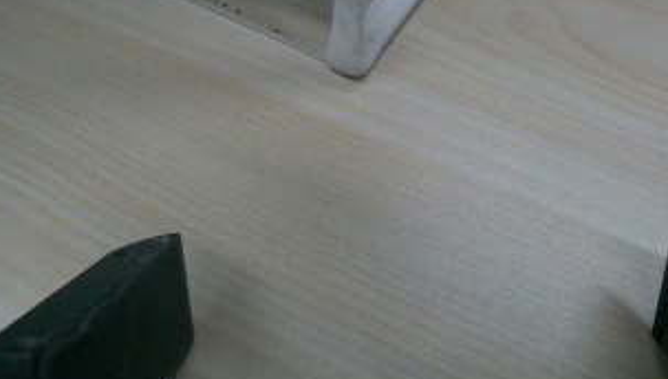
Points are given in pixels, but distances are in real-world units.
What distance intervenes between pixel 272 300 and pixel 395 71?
70 mm

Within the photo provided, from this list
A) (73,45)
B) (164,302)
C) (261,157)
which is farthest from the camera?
(73,45)

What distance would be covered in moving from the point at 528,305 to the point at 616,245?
0.026 m

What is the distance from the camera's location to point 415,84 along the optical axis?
12.9 centimetres

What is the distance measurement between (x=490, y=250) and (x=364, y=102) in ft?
0.167

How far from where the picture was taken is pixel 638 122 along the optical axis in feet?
0.387

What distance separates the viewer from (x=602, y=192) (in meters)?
0.109

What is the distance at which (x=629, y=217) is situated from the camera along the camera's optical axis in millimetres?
105

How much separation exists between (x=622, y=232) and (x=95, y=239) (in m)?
0.120

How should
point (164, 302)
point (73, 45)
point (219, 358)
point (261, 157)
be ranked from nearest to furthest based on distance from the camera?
1. point (164, 302)
2. point (219, 358)
3. point (261, 157)
4. point (73, 45)

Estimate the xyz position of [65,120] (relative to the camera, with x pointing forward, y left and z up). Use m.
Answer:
(0.131, 0.069, 0.018)

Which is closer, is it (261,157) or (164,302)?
(164,302)

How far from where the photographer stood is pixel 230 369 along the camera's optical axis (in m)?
0.096

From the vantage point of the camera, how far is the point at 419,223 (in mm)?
109

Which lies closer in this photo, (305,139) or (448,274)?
(448,274)

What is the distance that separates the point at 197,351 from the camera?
9.8 cm

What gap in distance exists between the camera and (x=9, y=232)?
116 mm

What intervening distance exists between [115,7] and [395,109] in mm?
91

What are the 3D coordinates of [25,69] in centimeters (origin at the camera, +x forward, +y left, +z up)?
(14.2, 8.5, 3.3)

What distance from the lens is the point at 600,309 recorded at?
9.5cm

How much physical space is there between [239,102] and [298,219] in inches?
1.53

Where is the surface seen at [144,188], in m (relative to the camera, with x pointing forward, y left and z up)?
(0.119, 0.045, 0.000)

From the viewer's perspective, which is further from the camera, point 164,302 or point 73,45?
point 73,45
